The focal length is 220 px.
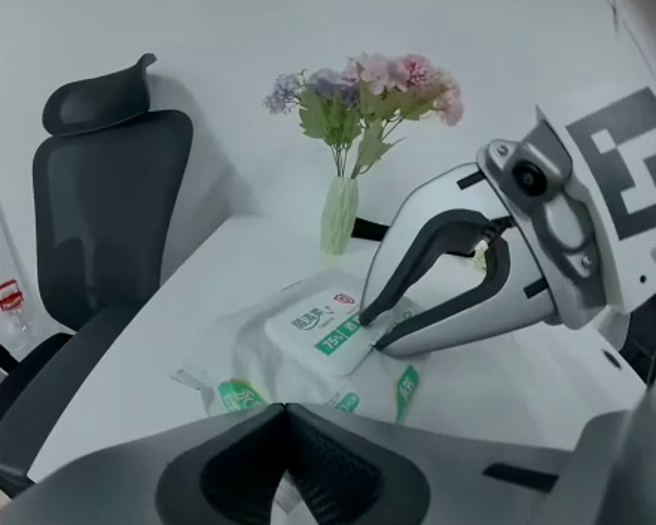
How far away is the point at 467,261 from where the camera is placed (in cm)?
52.6

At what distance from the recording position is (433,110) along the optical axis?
0.921 feet

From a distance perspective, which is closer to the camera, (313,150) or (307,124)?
(307,124)

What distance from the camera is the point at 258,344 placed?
0.432ft

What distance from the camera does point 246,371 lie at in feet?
0.387

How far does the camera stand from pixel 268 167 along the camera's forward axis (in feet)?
1.756

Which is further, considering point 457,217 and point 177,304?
point 177,304

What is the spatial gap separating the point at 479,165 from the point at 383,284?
9.3cm

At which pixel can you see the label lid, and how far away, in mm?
[325,327], 150 mm

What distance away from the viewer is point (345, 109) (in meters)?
0.303

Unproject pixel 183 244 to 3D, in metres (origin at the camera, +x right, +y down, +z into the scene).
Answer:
(-0.414, -0.063, 0.572)

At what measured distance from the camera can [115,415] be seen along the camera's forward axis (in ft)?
0.285

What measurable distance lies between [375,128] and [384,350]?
11.80 inches

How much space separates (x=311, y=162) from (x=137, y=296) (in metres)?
0.545

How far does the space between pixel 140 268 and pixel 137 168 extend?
0.226 metres

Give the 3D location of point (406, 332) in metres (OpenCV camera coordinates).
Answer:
(0.049, 0.041, 0.132)

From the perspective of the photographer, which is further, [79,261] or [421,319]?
[79,261]

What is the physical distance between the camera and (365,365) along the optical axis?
0.130 m
